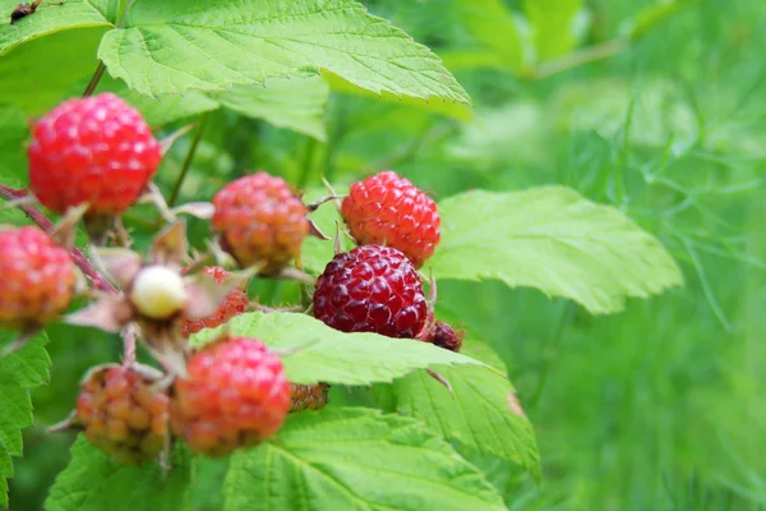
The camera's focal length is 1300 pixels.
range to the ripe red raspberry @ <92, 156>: 13.1 cm
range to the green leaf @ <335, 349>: 14.0 cm
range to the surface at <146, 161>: 13.3 cm
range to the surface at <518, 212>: 19.3 cm
